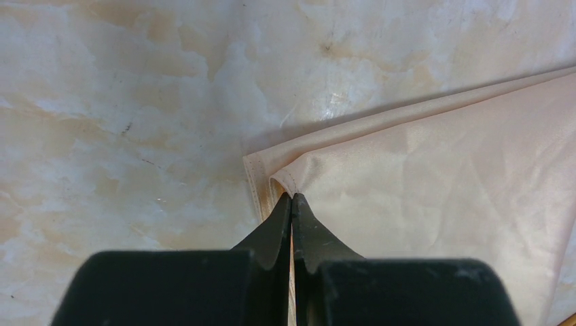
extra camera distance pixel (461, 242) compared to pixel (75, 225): 4 inches
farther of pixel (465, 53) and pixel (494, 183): pixel (494, 183)
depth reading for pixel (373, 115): 6 inches
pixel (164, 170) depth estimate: 6 inches
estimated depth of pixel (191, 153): 6 inches
